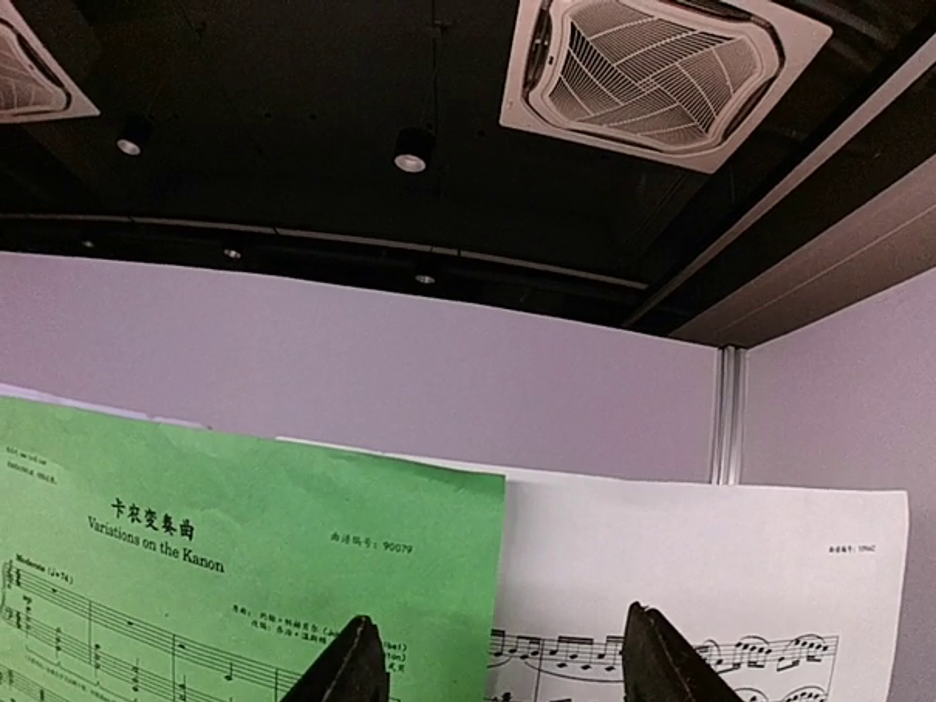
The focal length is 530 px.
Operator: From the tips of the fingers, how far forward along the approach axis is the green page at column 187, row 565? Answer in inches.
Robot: 1 inch
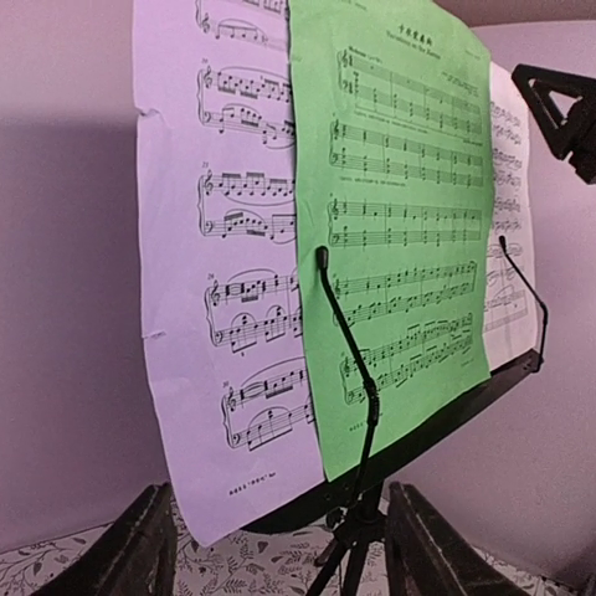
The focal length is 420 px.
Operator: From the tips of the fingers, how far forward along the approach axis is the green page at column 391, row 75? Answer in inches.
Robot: 8 inches
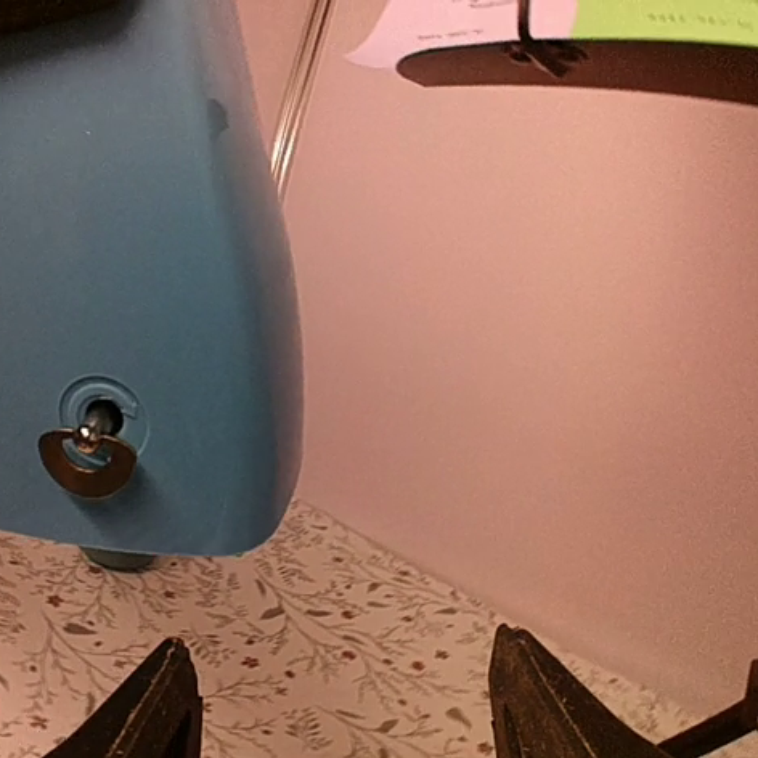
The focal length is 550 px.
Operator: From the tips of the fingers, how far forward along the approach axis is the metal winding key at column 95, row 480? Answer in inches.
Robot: 1 inch
